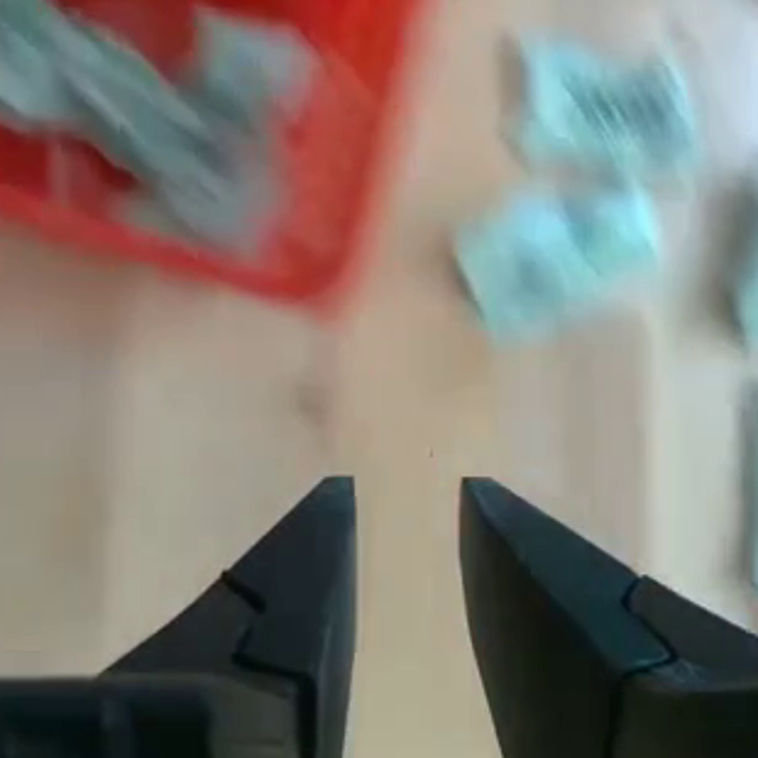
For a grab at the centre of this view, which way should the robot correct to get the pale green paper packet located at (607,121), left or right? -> Right.
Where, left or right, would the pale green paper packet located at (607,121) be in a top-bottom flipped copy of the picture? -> Right.
